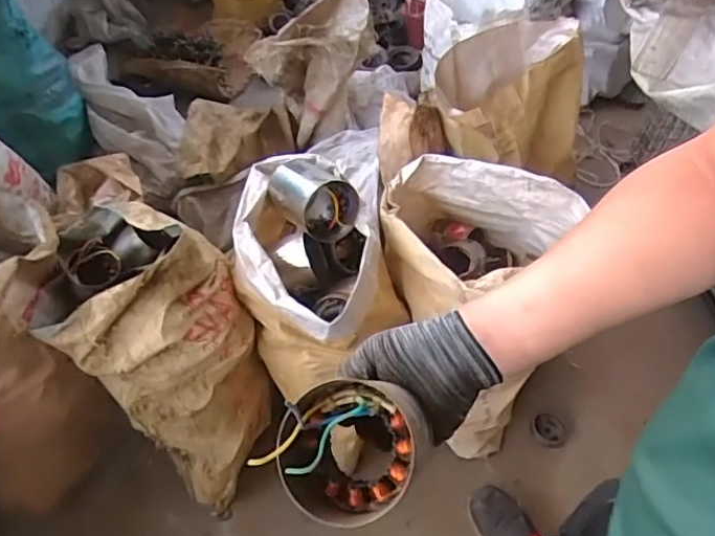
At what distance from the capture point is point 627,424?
1.469m

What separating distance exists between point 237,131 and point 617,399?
1.316 metres

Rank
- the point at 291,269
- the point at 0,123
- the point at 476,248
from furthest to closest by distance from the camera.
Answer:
the point at 0,123, the point at 476,248, the point at 291,269

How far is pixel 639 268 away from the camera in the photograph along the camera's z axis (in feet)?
1.494

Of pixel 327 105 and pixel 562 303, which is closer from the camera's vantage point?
pixel 562 303

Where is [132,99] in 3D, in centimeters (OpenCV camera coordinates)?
(-75.7, -56.6, 200.4)

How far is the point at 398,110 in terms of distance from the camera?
1421 millimetres

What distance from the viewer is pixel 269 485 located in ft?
4.386

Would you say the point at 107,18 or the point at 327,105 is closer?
the point at 327,105

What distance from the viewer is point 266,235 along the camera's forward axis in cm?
130.4

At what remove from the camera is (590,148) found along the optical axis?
2307 mm

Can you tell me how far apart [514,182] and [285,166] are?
452 millimetres

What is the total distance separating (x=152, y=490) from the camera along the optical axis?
52.90 inches

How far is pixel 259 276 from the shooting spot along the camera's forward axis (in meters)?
1.080

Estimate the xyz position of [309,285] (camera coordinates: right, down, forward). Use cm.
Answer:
(-9.3, 3.3, 116.3)

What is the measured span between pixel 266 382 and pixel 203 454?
0.634 feet

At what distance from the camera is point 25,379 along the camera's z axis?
3.643ft

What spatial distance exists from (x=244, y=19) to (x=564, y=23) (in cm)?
169.3

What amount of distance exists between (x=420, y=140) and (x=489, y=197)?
279 mm

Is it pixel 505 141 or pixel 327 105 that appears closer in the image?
pixel 505 141

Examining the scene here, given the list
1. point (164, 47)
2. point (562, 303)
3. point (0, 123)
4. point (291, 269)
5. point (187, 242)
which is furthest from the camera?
point (164, 47)

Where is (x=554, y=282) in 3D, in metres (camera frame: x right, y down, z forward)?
(0.157, 0.011, 0.477)

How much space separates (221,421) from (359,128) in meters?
1.171
